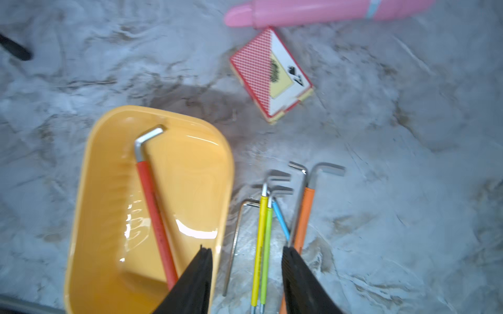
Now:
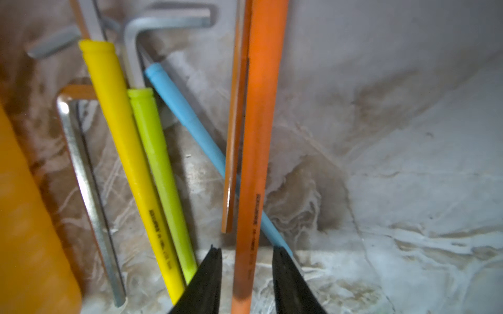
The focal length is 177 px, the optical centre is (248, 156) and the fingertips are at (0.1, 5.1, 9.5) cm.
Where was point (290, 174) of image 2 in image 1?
[310, 243]
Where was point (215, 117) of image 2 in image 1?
[287, 218]
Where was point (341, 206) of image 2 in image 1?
[330, 261]
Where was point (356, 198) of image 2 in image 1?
[336, 258]
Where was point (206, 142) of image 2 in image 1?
[284, 227]
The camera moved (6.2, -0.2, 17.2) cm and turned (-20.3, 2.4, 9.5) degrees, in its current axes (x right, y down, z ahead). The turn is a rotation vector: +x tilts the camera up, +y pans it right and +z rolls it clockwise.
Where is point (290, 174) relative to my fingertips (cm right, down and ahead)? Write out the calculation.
Match in image 1: (310, 243)
Lens distortion: small, but non-square pixels can throw off triangulation
Estimated depth: about 8.6 cm
Right of the camera = (x - centre x) * depth / focal length = (290 - 248) * 8.6 / 177 = 2.0 cm
Down from the camera = (y - centre y) * depth / focal length = (174 - 156) * 8.6 / 177 = 0.9 cm
Offset = (right, down, depth) - fingertips = (2.0, 0.9, 8.6) - (0.1, 5.1, 9.5) = (1.9, -4.2, -0.9) cm
Between the fingers? no
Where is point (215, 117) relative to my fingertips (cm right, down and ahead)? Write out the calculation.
Match in image 1: (287, 218)
Lens distortion: small
Corrected for the turn = (287, 218) rotated by (20.3, -2.4, -9.5) degrees = (282, 147)
Parallax in x = 282 - 215 = 67 px
Pixels from centre = 282 - 248 = 34 px
Depth = (focal length * move right - pixels from centre * move ahead) / parallax = (177 * 6.2 - 34 * 17.2) / 67 = (1097.4 - 584.8) / 67 = 512.6 / 67 = 7.7 cm
Right of the camera = (x - centre x) * depth / focal length = (215 - 248) * 7.7 / 177 = -1.4 cm
Down from the camera = (y - centre y) * depth / focal length = (117 - 156) * 7.7 / 177 = -1.7 cm
Offset = (right, down, depth) - fingertips = (-1.4, -1.7, 7.7) - (0.1, 5.1, 9.5) = (-1.5, -6.8, -1.8) cm
Between the fingers? no
